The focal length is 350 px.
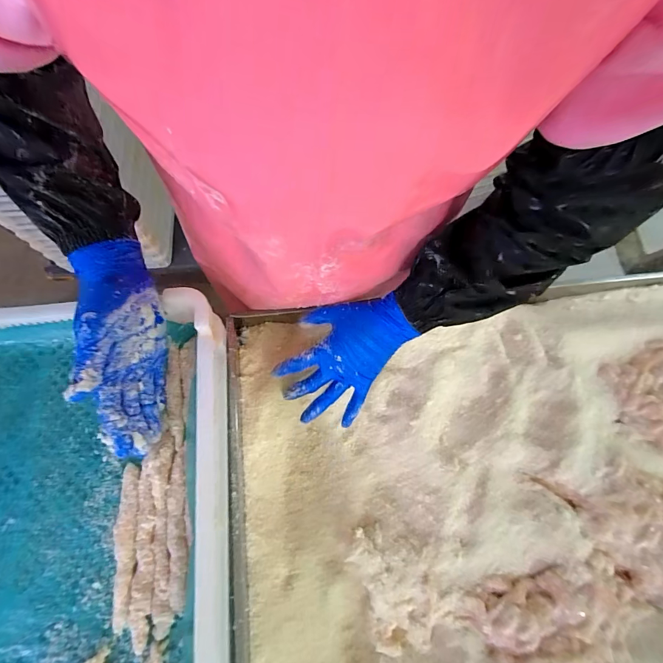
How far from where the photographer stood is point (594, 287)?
59.6cm

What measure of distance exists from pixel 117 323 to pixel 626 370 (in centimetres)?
64.8

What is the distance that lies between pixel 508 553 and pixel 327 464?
24.8 cm

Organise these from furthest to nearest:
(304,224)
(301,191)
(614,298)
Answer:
(614,298), (304,224), (301,191)

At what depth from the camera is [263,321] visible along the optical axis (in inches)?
20.25

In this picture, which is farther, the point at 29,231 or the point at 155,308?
the point at 29,231

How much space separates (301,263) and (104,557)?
0.34 meters

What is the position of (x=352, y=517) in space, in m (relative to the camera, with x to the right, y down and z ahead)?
(0.027, 0.241, 0.455)

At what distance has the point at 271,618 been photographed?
1.308 ft

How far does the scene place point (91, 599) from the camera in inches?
12.73

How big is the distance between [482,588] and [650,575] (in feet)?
0.67

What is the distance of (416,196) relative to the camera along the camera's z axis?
242 mm

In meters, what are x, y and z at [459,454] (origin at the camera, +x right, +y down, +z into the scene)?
(0.172, 0.165, 0.471)

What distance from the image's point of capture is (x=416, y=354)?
504 millimetres

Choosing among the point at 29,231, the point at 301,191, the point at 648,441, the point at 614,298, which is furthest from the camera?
the point at 29,231

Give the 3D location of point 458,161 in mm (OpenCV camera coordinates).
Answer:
(79, -106, 219)

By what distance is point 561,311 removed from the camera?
0.55 metres

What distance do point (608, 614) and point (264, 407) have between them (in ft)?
1.56

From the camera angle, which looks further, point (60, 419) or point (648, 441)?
point (648, 441)

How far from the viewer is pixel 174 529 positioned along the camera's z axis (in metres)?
0.34

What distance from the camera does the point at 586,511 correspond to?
1.444ft

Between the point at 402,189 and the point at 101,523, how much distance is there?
0.41 meters

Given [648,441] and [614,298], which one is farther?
[614,298]
